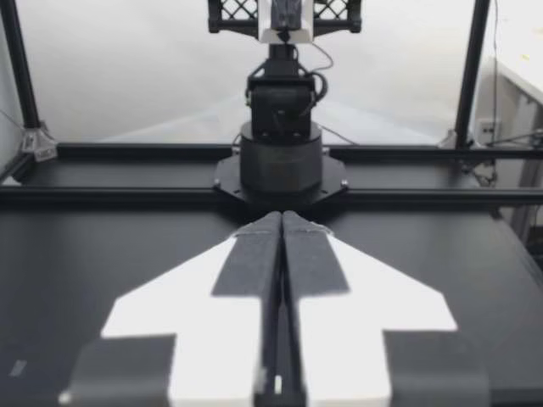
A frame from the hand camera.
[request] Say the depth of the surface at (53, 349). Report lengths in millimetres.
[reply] About 535 mm.
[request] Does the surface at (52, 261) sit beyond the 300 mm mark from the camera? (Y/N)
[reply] Y.
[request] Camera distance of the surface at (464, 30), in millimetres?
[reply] The surface at (464, 30) sits about 972 mm away.
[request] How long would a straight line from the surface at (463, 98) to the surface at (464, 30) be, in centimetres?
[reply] About 14.5 cm, straight-line.
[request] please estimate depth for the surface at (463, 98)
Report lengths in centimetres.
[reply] Its depth is about 91.7 cm.
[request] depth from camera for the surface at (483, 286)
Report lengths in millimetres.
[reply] Looks like 618 mm.
